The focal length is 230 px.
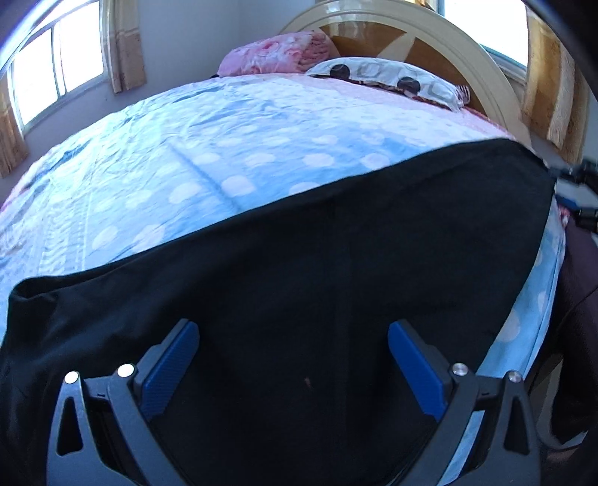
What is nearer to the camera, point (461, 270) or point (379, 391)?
point (379, 391)

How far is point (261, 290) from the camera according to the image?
0.393ft

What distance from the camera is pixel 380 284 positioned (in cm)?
12.2

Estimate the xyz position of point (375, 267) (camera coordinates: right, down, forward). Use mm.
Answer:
(48, 7, 128)

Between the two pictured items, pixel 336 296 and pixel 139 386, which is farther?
pixel 336 296

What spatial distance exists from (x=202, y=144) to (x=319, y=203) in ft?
0.668

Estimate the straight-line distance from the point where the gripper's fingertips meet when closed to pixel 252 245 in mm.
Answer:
48

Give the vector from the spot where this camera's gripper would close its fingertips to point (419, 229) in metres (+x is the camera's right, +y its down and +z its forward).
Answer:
(0.089, -0.053, 0.011)

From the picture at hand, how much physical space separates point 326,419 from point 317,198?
0.135 metres

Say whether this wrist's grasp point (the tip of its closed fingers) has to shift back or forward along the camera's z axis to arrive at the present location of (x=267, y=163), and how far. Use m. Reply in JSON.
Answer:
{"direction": "forward", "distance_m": 0.083}

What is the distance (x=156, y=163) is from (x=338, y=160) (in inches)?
8.80

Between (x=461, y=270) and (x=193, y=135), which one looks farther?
(x=193, y=135)

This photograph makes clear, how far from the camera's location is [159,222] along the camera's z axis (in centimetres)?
16.6

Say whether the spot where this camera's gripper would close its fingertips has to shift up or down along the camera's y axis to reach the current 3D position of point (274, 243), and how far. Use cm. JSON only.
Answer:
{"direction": "up", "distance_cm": 4.2}

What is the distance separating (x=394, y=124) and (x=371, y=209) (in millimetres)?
241

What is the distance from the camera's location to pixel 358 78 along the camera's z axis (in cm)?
62.9

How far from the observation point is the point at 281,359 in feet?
0.326

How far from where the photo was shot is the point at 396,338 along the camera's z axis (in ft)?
0.307

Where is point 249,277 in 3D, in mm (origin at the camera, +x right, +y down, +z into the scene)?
(-23, 12, 124)

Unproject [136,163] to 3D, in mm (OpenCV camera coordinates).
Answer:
(-218, -129, 248)

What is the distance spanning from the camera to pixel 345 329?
0.108 metres

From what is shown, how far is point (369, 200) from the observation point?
0.155 metres

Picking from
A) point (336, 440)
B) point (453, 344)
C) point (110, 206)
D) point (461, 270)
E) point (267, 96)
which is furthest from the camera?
point (267, 96)

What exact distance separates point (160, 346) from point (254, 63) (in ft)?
4.189

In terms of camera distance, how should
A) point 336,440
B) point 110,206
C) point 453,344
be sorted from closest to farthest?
point 336,440
point 453,344
point 110,206

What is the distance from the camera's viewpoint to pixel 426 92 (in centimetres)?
50.2

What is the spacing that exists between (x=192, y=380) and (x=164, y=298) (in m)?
0.049
